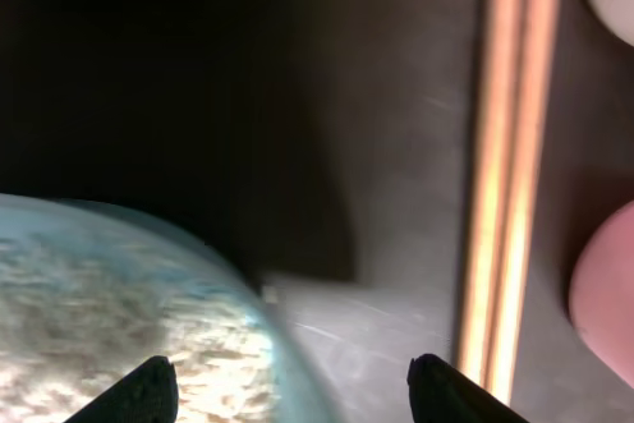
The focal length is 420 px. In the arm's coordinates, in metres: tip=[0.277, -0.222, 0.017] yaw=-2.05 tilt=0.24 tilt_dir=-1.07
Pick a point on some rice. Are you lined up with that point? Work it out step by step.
Rice: at (46, 317)
Where the gripper would land: (276, 333)
Gap right in the image ~ -0.060 m
Gap up in the image ~ 0.008 m
Image right, in the arm's axes = (cos(yaw), sin(yaw)) = (cos(-2.05), sin(-2.05)) = (-0.461, -0.887)
Image up, in the arm's axes = (-sin(yaw), cos(yaw)) = (0.887, -0.461)
Move = gap right * image right + gap up * image up = -0.060 * (-0.461, -0.887) + 0.008 * (0.887, -0.461) = (0.035, 0.050) m
Target = tip + move = (0.277, -0.222) + (0.035, 0.050) = (0.312, -0.172) m
Length of the move = sqrt(0.035**2 + 0.050**2) = 0.061 m
Lined up (within 0.02 m)? 0.061 >= 0.02, so no
